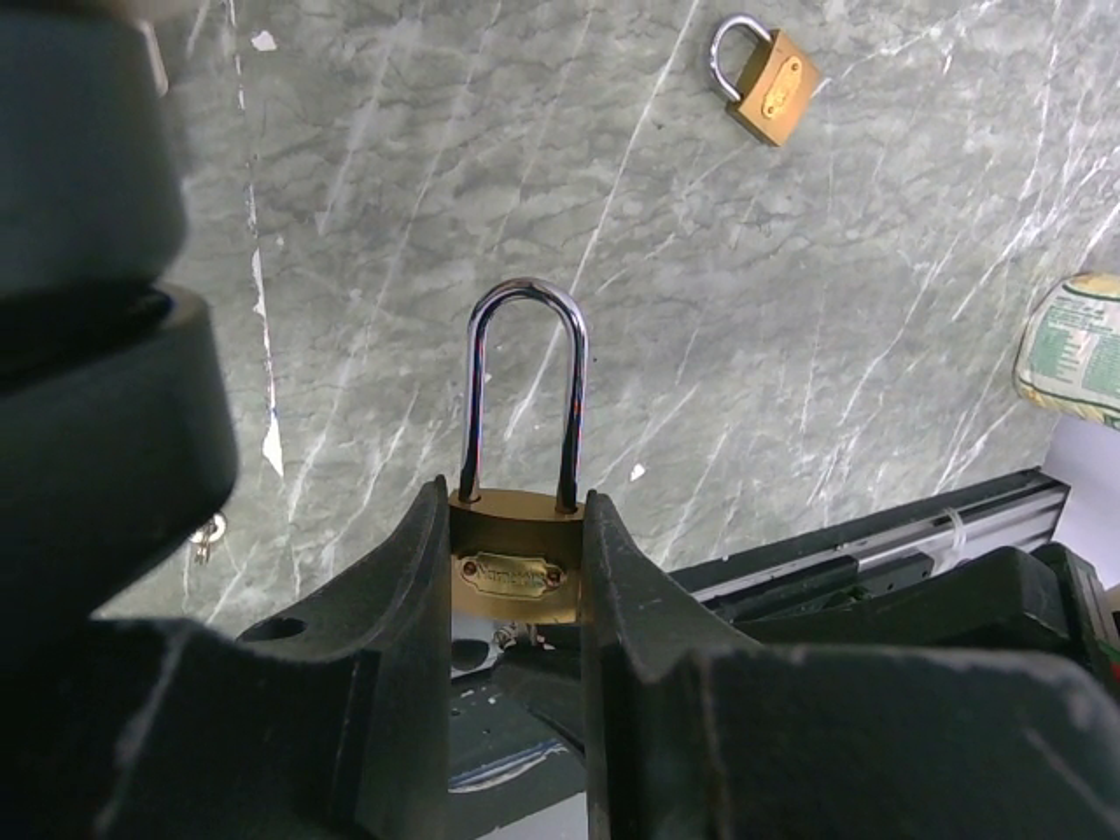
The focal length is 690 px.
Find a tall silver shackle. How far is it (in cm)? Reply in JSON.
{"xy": [527, 287], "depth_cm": 14.0}
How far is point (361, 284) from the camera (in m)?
0.26
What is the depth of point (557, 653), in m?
0.17
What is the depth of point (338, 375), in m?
0.27
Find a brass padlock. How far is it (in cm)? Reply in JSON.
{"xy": [515, 538], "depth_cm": 14.5}
